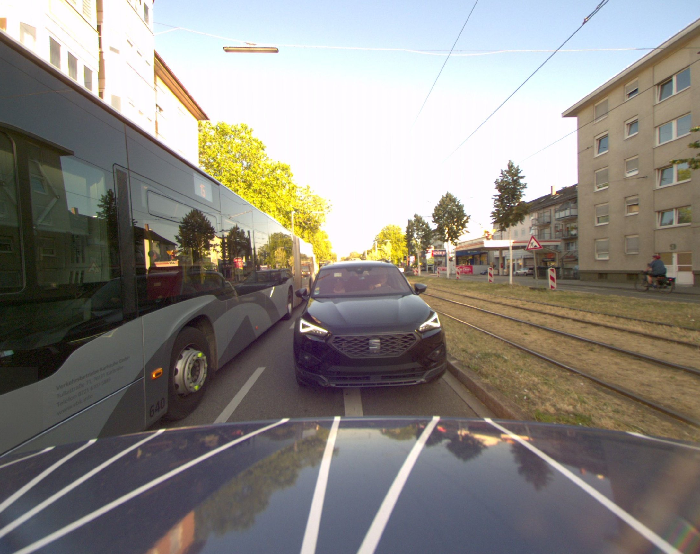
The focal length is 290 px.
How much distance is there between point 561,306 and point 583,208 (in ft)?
63.2

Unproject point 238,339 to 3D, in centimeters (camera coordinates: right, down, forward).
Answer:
(-174, 96, 446)

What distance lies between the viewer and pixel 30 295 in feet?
5.73

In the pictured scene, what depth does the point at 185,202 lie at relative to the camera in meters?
3.08

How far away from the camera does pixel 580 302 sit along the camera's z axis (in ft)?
39.1

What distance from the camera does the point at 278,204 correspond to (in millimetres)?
34406

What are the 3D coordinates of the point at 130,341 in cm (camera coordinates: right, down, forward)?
(-172, 50, 222)

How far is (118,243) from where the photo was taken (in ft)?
6.99

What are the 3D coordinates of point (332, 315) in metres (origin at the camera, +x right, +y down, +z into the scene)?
(-0.24, 0.49, 3.74)

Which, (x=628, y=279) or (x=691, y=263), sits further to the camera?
(x=628, y=279)

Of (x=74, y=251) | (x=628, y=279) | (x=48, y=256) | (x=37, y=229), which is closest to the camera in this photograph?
(x=37, y=229)

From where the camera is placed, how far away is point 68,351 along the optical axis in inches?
71.3

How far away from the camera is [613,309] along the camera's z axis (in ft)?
33.4

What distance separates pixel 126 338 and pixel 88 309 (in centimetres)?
44

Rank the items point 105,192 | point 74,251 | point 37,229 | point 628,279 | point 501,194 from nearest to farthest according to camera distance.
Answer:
point 37,229, point 74,251, point 105,192, point 501,194, point 628,279

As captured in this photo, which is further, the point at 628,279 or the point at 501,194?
the point at 628,279

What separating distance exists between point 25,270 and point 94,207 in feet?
1.75

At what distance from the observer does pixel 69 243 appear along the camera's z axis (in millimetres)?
1763

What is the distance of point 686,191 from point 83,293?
2741cm

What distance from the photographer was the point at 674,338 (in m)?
6.40

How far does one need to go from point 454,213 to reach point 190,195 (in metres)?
26.1

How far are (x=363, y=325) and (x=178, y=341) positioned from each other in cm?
218

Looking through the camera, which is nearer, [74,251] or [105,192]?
[74,251]
